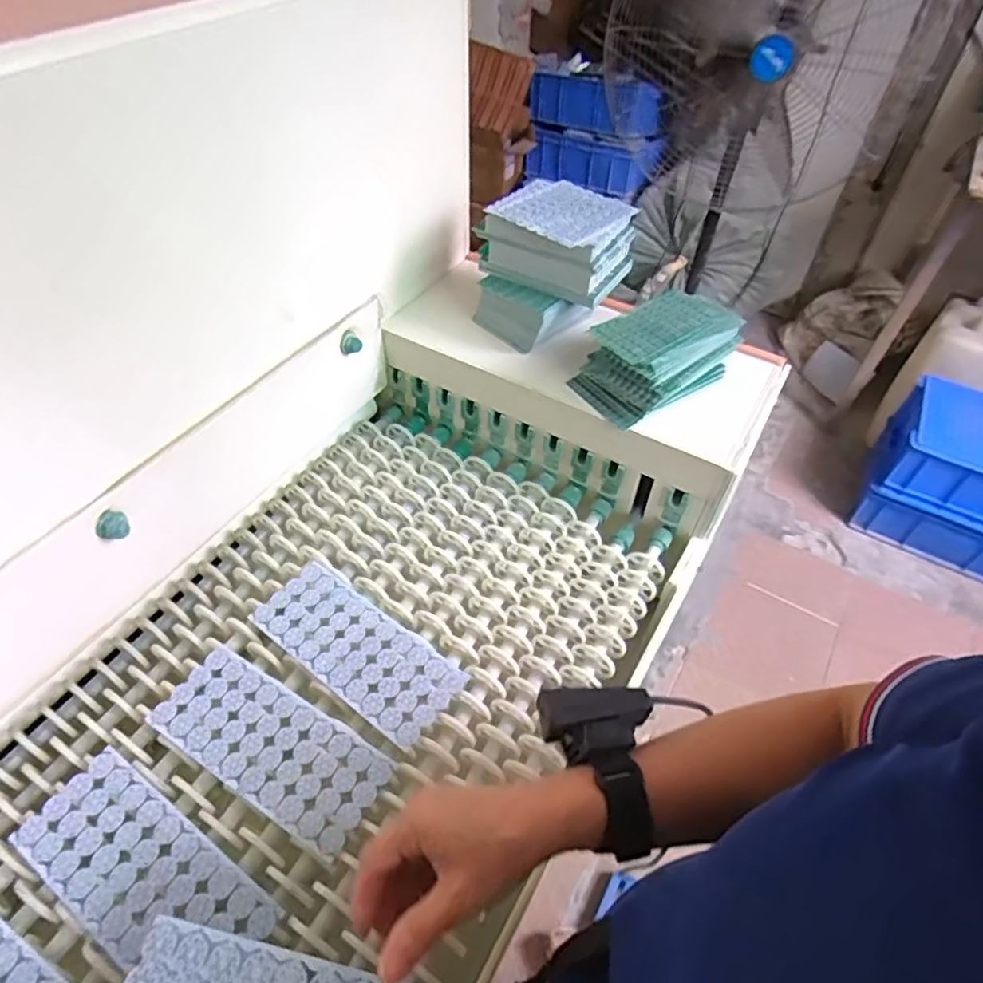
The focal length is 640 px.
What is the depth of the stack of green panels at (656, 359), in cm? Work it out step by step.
Edges: (578, 395), (732, 311)
True size ≈ 17.9 cm
Size in pixels = sqrt((732 - 578)^2 + (395 - 311)^2) = 175 px
Distance from the camera = focal length * true size / size in pixels = 640 * 17.9 / 175 = 65.5 cm
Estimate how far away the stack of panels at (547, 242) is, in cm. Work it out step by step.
Edges: (485, 210), (624, 260)
True size ≈ 15.7 cm
Size in pixels = sqrt((624 - 485)^2 + (260 - 210)^2) = 148 px
Distance from the camera = focal length * true size / size in pixels = 640 * 15.7 / 148 = 67.9 cm
